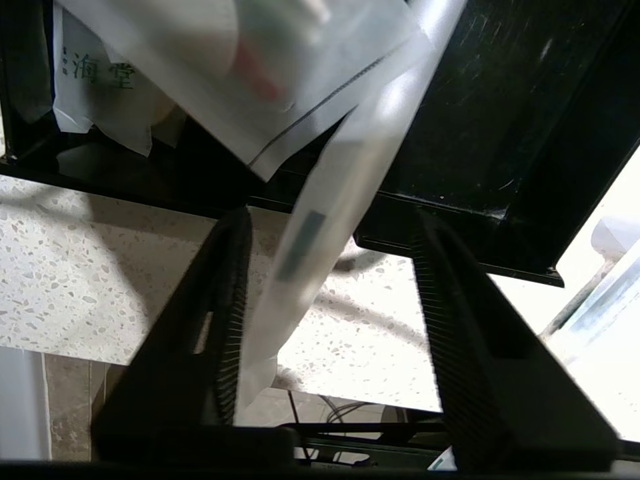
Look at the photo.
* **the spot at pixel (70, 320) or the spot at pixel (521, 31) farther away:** The spot at pixel (70, 320)
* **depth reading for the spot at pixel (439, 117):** 184 millimetres
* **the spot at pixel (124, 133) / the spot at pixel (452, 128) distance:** 133 millimetres
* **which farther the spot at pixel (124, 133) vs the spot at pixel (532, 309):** The spot at pixel (532, 309)
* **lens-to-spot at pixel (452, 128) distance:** 187 millimetres
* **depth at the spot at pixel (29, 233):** 200 millimetres
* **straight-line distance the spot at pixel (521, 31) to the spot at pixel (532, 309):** 140 millimetres
